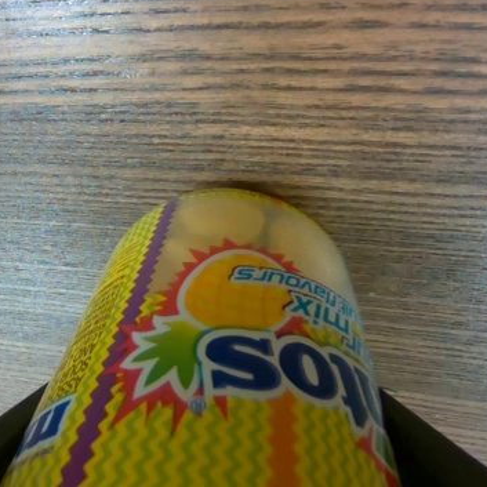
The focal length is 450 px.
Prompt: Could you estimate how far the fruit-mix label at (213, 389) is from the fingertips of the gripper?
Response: 4.0 cm.

